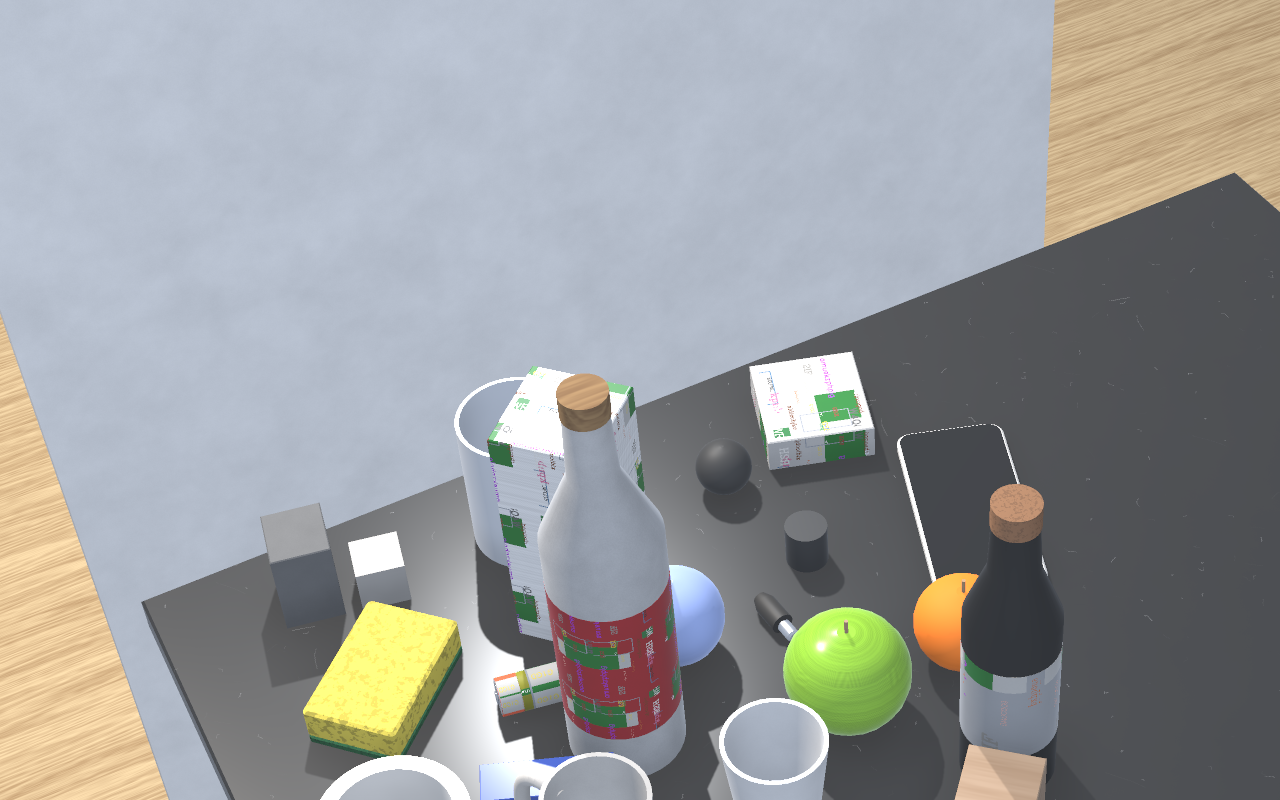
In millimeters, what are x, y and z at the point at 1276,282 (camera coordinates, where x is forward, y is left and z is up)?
(1822, -480, 89)

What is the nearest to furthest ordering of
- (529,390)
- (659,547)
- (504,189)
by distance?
(659,547) < (529,390) < (504,189)

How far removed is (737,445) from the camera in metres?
1.689

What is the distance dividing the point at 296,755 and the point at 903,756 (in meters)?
0.391

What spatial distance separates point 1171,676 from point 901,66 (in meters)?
0.710

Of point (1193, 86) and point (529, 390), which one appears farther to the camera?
point (1193, 86)

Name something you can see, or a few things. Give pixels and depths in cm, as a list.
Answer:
- battery [528, 689]: 155.9 cm
- cube [380, 569]: 163.3 cm

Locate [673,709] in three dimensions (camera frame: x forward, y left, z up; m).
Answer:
(1.511, -0.021, -0.194)

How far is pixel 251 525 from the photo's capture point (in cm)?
206.3

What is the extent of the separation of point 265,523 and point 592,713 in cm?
28.5

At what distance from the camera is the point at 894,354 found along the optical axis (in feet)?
5.898

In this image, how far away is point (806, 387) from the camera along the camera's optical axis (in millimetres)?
1739

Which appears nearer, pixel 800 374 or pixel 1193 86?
pixel 800 374

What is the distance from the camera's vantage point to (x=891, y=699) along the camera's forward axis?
4.927 feet

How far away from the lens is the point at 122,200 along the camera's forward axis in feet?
5.923

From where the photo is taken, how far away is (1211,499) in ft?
5.461

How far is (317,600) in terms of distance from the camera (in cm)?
163.5
